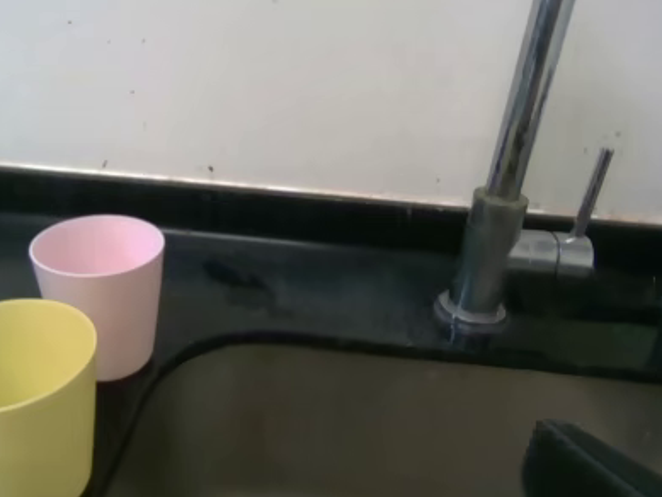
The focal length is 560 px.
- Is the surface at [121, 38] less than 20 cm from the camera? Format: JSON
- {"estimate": false}
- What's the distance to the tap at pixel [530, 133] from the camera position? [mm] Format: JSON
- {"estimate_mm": 379}
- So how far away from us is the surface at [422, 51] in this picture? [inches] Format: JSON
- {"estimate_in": 18.2}
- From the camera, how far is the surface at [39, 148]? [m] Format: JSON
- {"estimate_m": 0.488}
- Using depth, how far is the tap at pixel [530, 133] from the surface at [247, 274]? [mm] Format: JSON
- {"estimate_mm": 235}
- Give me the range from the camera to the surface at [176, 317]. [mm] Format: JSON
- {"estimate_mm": 400}
